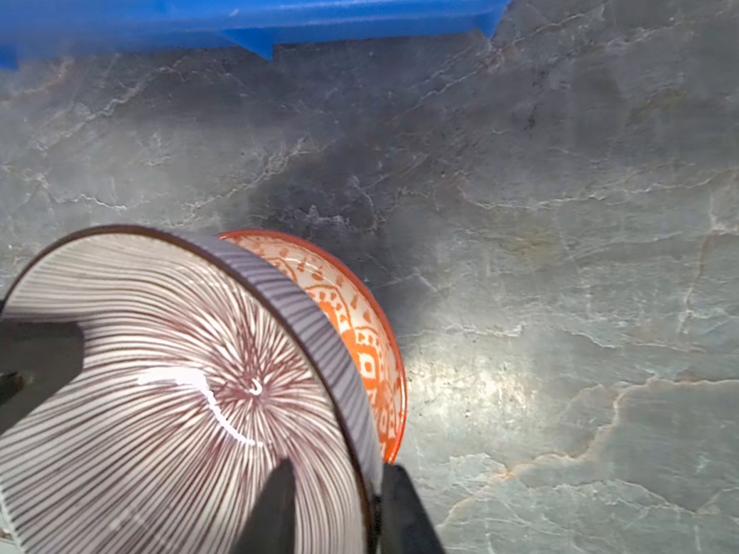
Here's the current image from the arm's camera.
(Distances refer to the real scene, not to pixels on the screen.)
The Euclidean distance from pixel column 303, row 143 to pixel column 592, row 267 measures 144 mm.
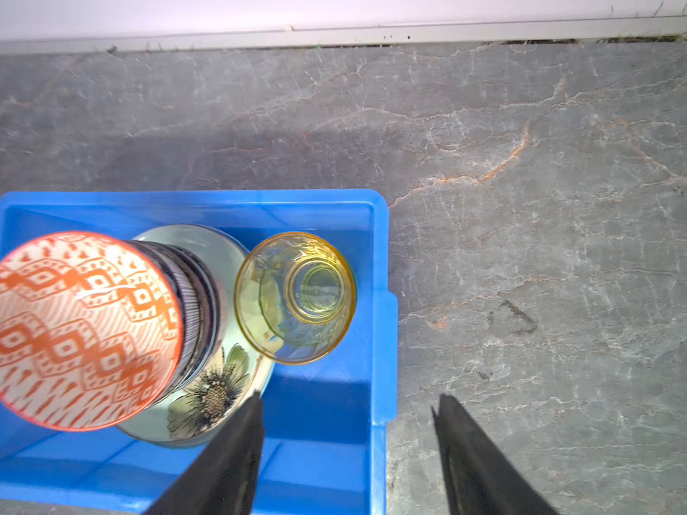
The Euclidean distance from pixel column 636, row 351 to pixel column 601, row 353 measures 33 mm.
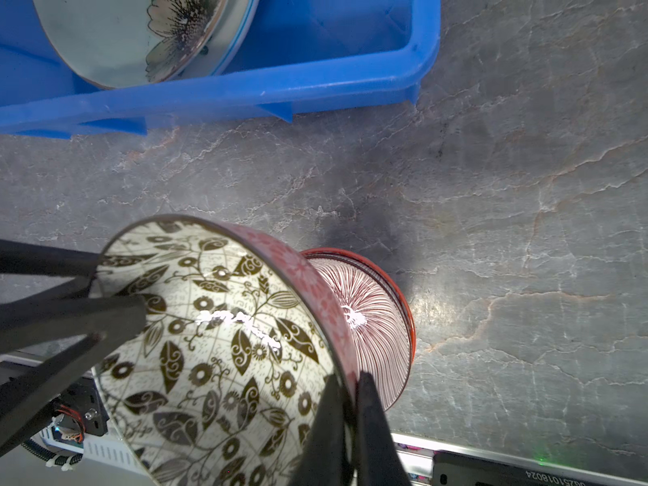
The Euclidean distance from pixel column 568, row 212 to pixel column 348, row 462 measures 219 mm.
